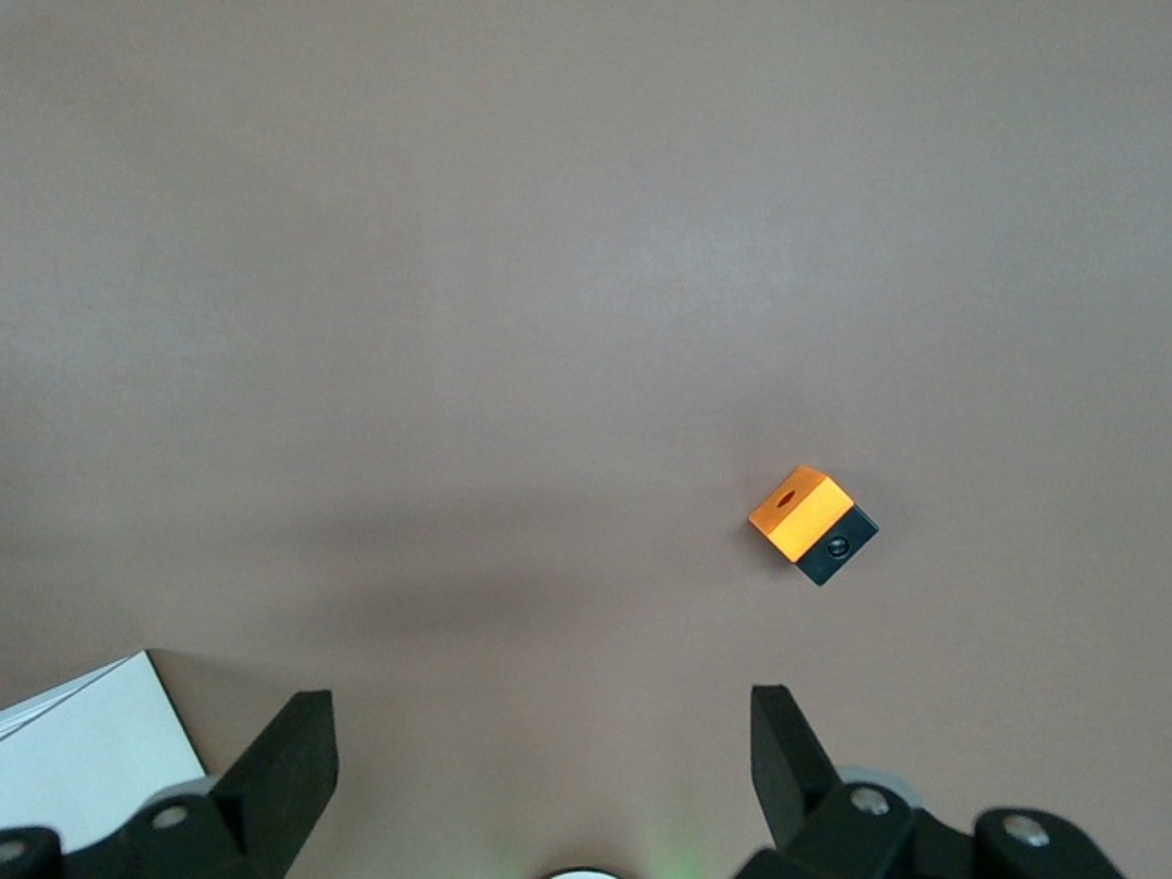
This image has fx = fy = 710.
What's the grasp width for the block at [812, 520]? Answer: About 8.8 centimetres
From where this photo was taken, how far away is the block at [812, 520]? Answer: About 58.5 centimetres
